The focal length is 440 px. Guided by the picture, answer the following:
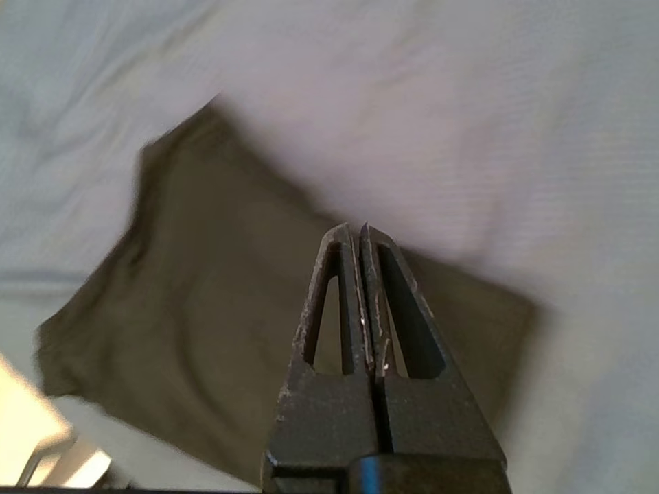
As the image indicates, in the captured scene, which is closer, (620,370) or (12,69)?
(620,370)

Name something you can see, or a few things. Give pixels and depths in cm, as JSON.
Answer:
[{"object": "garment", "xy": [204, 296], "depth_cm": 37.0}]

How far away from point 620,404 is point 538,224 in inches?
5.78

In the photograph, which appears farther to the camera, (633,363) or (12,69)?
(12,69)

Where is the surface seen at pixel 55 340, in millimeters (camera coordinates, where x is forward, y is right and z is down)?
(372, -235, 80)

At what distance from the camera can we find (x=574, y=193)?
1.214 feet

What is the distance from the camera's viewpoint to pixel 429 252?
37.4 centimetres

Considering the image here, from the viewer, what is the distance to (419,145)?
39.4 centimetres

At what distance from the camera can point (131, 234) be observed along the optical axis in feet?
1.294

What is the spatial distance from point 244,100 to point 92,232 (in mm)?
191

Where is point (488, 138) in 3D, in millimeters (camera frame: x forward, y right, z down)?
(388, 137, -94)

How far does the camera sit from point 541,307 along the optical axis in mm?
355

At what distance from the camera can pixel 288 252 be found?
378 mm

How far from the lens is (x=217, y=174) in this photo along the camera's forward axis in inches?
15.75

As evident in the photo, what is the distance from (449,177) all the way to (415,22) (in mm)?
156

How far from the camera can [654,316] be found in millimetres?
343

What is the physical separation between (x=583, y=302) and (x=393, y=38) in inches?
11.24
